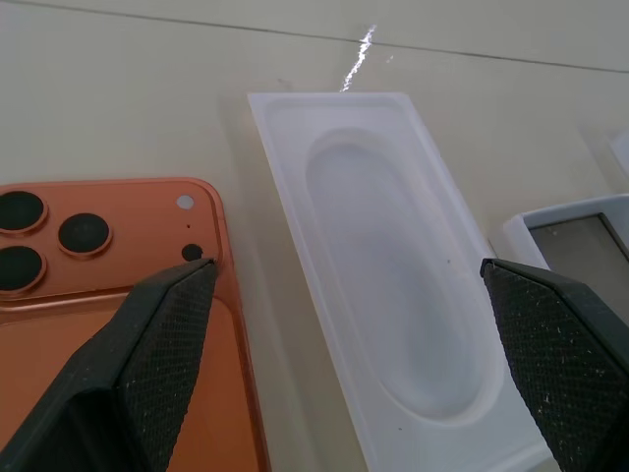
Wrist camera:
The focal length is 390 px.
The orange phone located at (99,286) is at a depth of 11.9 centimeters.
The point at (447,254) is at a depth of 18.5 centimeters.
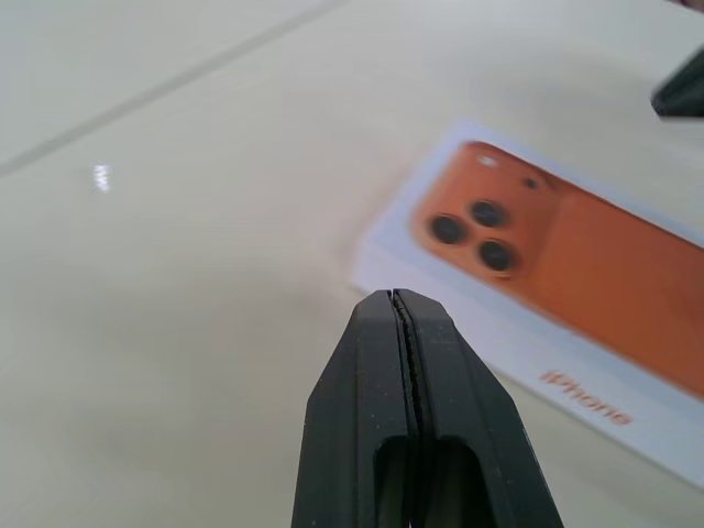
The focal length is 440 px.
The point at (460,251) is at a depth of 15.1 centimeters.
The point at (446,266) is at a depth of 14.9 centimeters.
